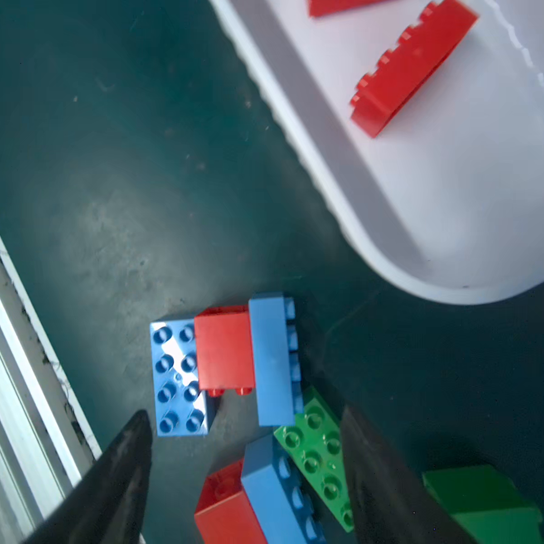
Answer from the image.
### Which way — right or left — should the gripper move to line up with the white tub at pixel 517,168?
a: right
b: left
a

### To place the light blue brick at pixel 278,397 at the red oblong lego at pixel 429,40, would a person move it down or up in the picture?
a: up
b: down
a

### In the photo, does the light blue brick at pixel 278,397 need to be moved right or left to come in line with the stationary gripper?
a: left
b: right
a

